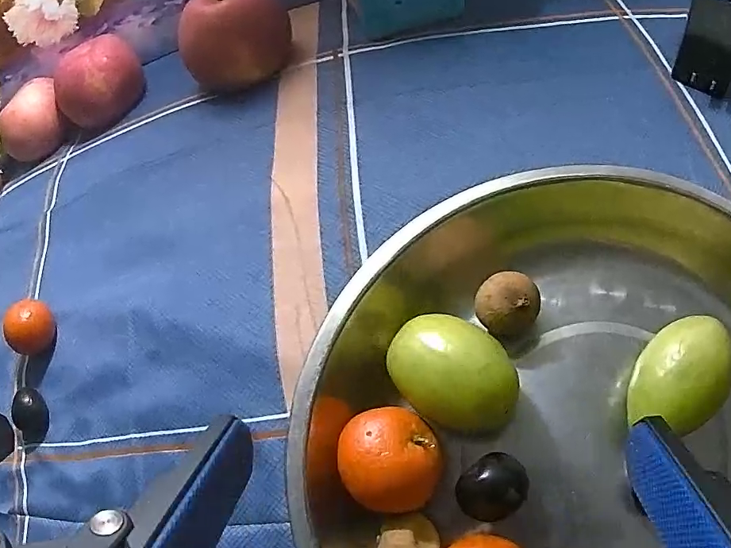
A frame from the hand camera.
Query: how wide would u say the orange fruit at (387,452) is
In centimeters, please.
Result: 3.7 cm
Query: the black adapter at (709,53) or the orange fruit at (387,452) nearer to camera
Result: The orange fruit
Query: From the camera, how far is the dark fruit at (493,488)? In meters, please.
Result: 0.160 m
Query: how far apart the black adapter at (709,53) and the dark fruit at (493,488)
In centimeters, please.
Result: 25.8 cm
